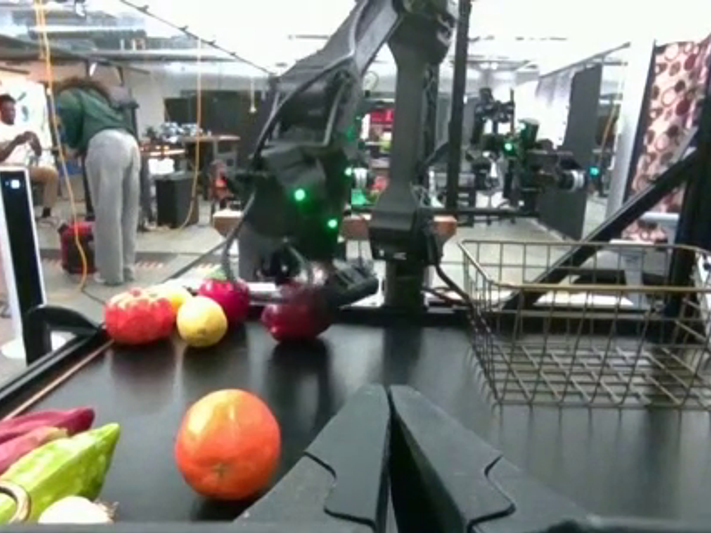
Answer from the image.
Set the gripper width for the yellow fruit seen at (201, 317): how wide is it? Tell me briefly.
5.4cm or so.
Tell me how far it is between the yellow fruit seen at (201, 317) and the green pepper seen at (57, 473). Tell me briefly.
Roughly 32.0cm in a straight line.
